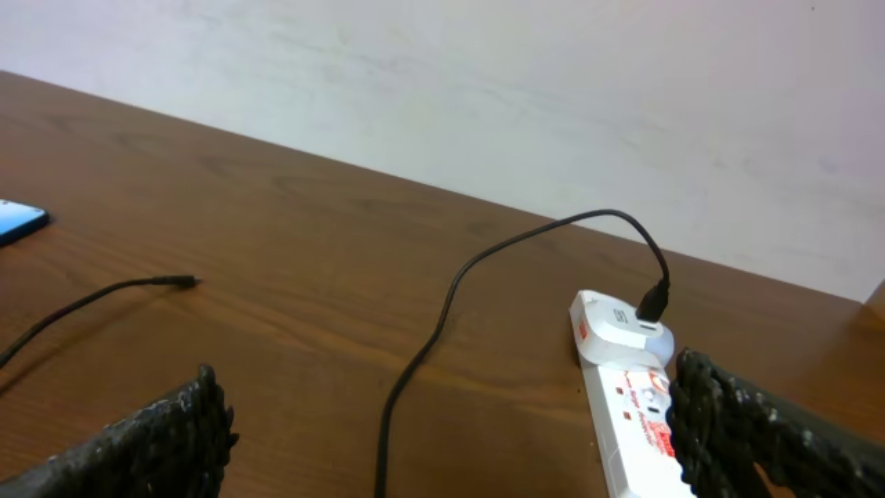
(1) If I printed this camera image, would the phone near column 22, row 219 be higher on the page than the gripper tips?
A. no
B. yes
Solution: B
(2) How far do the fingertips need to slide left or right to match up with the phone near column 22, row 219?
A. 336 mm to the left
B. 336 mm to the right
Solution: A
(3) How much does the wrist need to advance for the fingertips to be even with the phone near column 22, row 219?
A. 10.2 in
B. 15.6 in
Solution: A
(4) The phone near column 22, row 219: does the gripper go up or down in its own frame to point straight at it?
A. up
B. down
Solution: B
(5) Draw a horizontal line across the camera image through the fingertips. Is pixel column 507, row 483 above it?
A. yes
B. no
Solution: B
